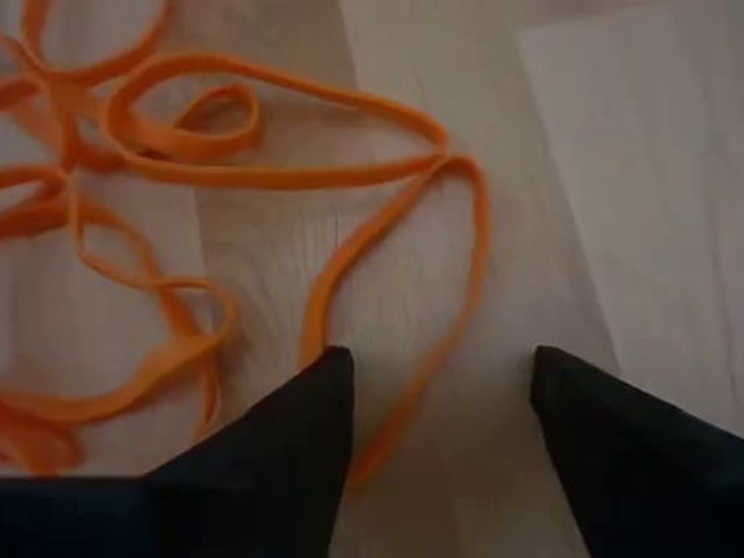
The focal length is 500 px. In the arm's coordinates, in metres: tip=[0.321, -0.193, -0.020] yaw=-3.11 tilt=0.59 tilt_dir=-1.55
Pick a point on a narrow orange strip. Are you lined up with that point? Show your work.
Narrow orange strip: pixel (8, 425)
Going straight down, the gripper lands at: (450, 372)
Gap right in the image: about -0.095 m
Gap up in the image: about -0.012 m
Image right, in the arm's axes = (cos(yaw), sin(yaw)) = (cos(-3.11), sin(-3.11)) = (-1.000, -0.032)
Image up, in the arm's axes = (-sin(yaw), cos(yaw)) = (0.032, -1.000)
Move = gap right * image right + gap up * image up = -0.095 * (-1.000, -0.032) + (-0.012) * (0.032, -1.000) = (0.095, 0.015) m
Target = tip + move = (0.321, -0.193) + (0.095, 0.015) = (0.416, -0.178) m
Length of the move = sqrt(0.095^2 + 0.015^2) = 0.096 m
Lined up (within 0.02 m)? 0.096 >= 0.02, so no
